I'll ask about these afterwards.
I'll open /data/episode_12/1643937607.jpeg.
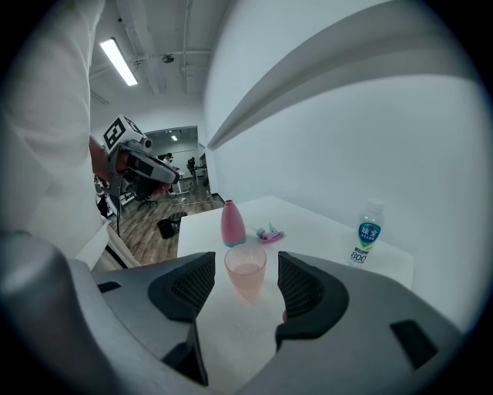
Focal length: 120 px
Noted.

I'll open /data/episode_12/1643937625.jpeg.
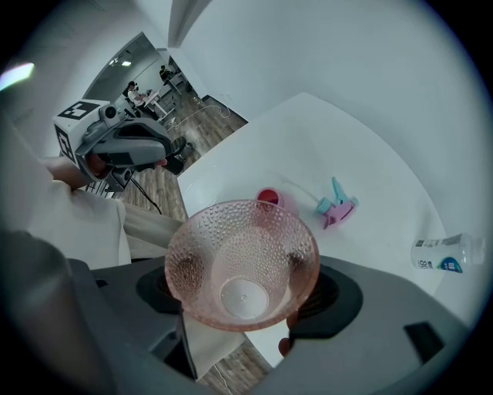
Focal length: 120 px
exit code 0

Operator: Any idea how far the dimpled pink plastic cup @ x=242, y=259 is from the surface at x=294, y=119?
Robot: 0.40 metres
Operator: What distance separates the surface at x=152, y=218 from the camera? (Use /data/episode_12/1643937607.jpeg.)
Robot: 2.39 metres
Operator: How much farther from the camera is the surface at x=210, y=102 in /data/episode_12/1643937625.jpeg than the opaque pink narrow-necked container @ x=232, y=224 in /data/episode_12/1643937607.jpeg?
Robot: 1.81 metres
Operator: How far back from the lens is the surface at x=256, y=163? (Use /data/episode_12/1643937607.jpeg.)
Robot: 1.06 metres
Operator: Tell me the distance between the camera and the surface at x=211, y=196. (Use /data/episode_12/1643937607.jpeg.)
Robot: 3.61 metres
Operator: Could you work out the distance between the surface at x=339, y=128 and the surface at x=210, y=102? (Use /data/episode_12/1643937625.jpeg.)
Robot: 2.93 metres
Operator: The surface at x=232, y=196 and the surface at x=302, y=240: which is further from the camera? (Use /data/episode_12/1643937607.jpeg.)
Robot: the surface at x=232, y=196
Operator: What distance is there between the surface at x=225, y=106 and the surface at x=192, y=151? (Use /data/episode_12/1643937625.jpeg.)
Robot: 1.04 metres
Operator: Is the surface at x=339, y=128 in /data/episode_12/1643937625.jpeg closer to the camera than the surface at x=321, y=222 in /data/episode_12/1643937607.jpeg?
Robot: yes
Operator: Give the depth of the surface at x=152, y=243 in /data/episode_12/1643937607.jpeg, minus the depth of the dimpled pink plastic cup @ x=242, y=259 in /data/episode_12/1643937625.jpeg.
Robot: 1.40 metres
